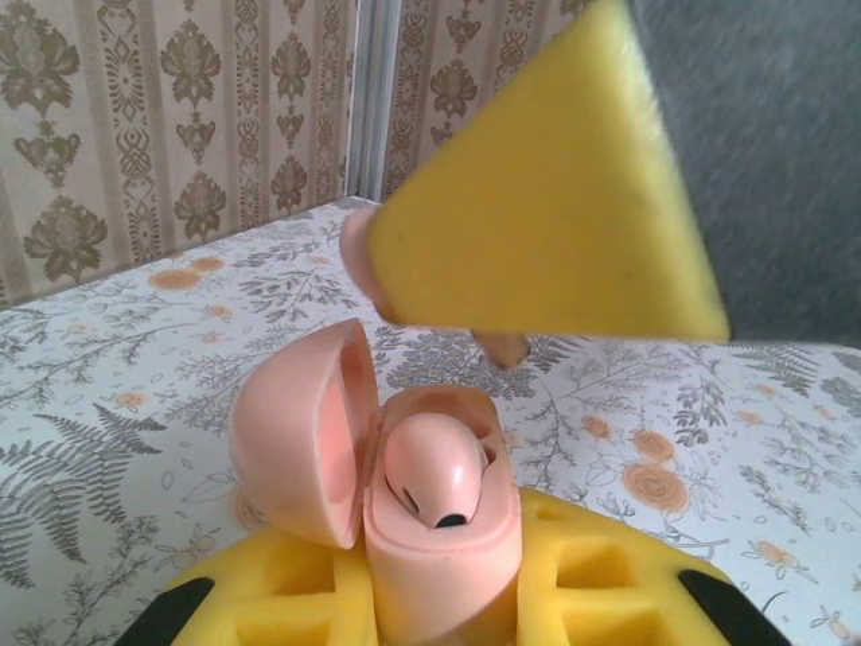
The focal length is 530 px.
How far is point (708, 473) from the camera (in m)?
0.336
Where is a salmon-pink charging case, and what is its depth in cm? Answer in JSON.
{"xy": [310, 423], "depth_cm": 5.9}
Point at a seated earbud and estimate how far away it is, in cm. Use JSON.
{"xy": [435, 460], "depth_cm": 6.3}
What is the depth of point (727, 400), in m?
0.416
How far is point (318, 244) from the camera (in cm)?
56.7
